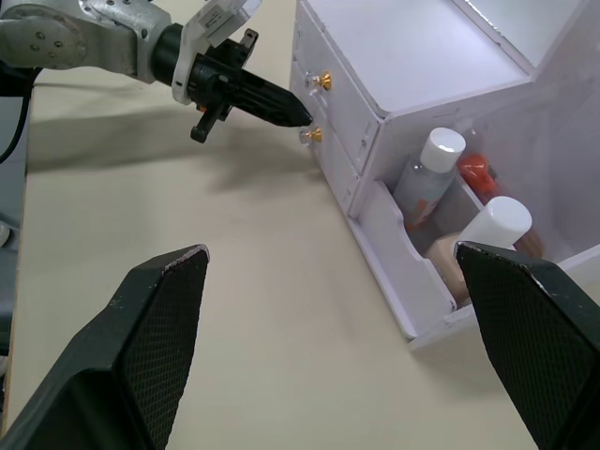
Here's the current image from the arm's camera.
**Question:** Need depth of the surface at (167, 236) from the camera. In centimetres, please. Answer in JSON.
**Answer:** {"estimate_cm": 30.1}

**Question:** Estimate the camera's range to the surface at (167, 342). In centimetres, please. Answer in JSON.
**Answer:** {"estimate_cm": 7.2}

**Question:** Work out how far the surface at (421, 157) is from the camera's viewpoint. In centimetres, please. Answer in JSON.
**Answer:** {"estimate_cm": 24.4}

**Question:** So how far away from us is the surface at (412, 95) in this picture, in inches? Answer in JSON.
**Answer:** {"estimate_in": 9.3}

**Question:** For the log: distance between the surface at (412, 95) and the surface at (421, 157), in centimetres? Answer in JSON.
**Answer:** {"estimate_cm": 4.1}

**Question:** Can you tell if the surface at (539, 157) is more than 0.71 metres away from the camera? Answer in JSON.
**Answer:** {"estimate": false}

